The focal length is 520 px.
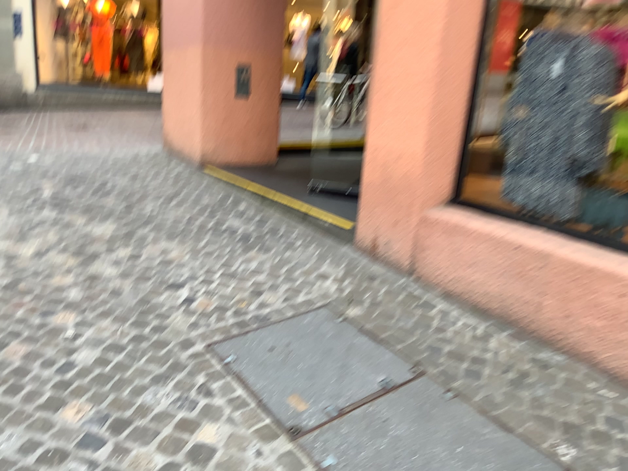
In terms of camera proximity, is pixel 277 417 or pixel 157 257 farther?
pixel 157 257

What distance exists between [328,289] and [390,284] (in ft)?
1.23

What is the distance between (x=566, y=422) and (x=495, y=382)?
30cm

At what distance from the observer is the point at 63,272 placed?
117 inches

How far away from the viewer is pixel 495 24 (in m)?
2.92

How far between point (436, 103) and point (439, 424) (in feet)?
5.62

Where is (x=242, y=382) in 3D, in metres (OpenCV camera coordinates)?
(-0.27, 0.60, 2.12)

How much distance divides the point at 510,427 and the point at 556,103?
1.87 metres

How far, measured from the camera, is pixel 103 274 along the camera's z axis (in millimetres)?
2949

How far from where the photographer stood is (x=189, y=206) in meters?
4.05

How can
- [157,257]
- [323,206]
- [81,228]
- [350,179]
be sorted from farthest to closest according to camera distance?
[350,179], [323,206], [81,228], [157,257]

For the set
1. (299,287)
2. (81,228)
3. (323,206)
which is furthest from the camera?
(323,206)

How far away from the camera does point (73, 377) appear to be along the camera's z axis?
2109 millimetres

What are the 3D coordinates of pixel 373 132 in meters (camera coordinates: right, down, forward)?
(0.40, -0.64, 3.22)

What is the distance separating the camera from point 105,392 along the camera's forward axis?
2.04m

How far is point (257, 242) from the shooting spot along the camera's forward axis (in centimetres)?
348

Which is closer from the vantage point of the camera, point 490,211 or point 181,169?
point 490,211

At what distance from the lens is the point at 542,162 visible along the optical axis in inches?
119

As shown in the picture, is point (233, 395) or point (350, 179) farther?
point (350, 179)

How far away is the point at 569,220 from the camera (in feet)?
10.2

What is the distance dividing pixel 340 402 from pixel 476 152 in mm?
1780

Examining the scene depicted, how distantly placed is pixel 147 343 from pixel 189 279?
2.09ft

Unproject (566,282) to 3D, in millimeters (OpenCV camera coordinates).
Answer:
(1191, 214, 2404)
